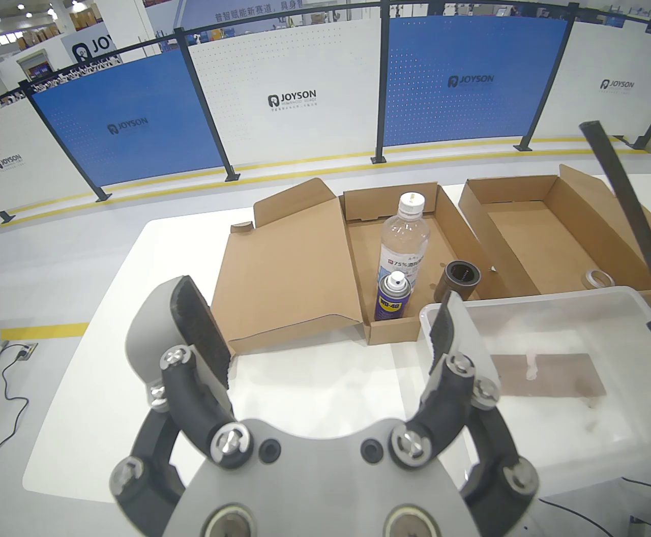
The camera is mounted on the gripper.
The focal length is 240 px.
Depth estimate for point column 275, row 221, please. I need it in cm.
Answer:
That's 54.7 centimetres.
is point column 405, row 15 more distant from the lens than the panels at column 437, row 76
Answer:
no
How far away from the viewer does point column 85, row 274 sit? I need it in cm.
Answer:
It's 174.1 centimetres away.
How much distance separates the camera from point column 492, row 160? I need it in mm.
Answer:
Somewhere near 2203 millimetres.
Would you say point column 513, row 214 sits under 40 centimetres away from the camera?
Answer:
no
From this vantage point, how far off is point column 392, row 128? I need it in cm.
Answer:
It's 222.9 centimetres away.
